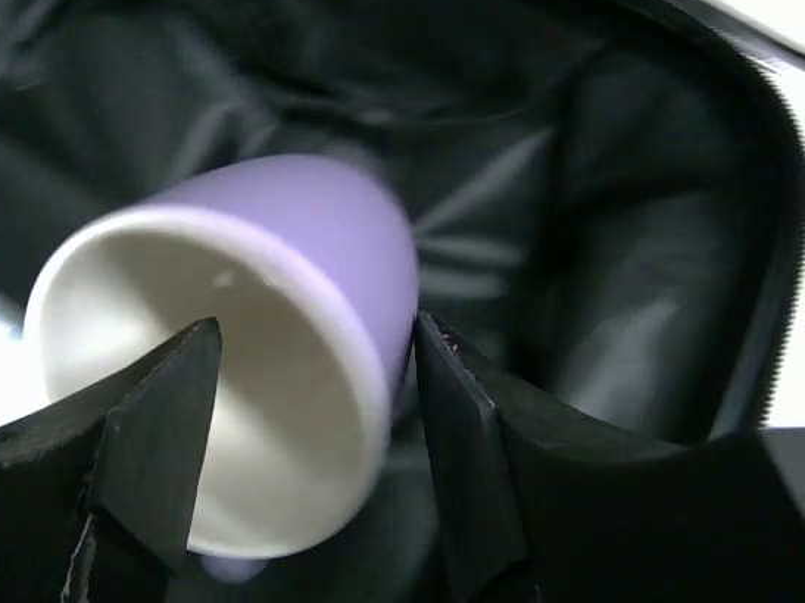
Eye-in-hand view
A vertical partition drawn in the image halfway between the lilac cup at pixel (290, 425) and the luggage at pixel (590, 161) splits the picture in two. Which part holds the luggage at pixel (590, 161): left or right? Right
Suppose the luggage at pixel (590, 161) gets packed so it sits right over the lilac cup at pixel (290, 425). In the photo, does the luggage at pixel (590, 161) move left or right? Left
